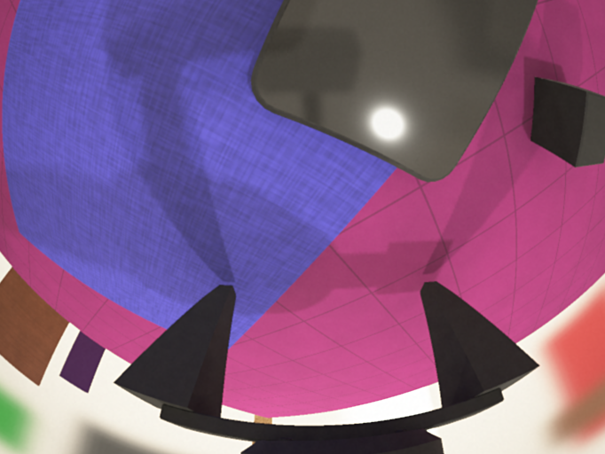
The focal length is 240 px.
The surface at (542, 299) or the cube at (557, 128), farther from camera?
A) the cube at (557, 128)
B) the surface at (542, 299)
B
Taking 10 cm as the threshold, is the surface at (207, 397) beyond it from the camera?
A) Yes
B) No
B
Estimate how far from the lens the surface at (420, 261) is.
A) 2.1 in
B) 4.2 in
B
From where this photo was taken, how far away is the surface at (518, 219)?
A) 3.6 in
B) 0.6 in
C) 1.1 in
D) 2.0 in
A
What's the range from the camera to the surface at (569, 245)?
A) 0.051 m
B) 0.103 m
B
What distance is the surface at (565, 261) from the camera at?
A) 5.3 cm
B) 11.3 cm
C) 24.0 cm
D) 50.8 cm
B
